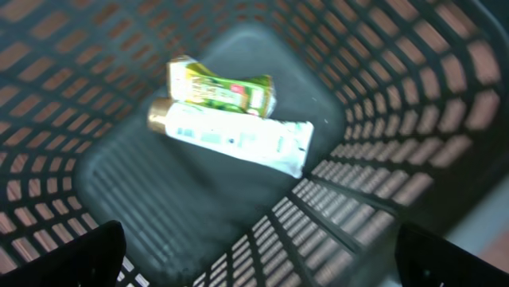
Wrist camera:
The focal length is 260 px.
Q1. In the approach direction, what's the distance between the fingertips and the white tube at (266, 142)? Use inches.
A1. Roughly 9.1 inches

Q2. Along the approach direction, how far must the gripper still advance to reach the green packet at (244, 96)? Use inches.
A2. Roughly 9.5 inches

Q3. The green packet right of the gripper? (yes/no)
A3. No

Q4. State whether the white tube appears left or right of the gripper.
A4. Right

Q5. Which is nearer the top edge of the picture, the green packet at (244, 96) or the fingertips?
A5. The green packet at (244, 96)

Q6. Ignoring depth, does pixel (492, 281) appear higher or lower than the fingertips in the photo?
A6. Lower

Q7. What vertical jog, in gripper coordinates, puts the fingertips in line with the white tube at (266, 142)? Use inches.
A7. 2.9 inches down

